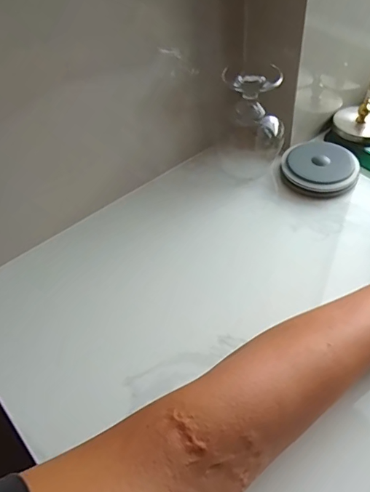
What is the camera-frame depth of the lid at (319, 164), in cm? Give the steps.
Opposite edges: (280, 168), (360, 168)
Actual size parallel to the image plane ≈ 9.2 cm
Apparent size = 360 − 280 = 80 px
Focal length ≈ 430 px
Depth = focal length × actual size ÷ apparent size = 430 × 9.2 ÷ 80 = 49.4 cm
